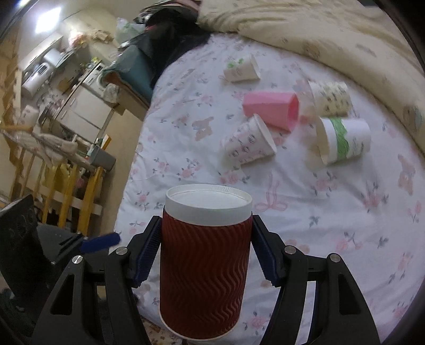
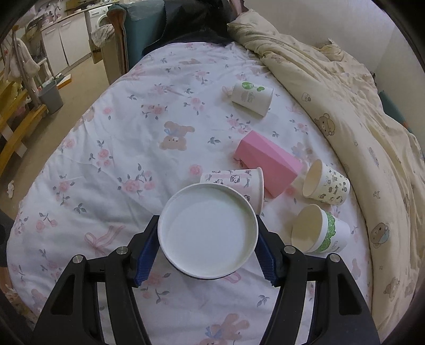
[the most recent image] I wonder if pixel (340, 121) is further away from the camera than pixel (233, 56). No.
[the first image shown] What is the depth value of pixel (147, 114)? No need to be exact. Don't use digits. Forty-six centimetres.
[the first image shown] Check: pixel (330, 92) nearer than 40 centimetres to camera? Yes.
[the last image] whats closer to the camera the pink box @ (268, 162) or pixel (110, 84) The pink box @ (268, 162).
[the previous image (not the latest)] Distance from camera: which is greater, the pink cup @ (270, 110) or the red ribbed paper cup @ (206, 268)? The pink cup.
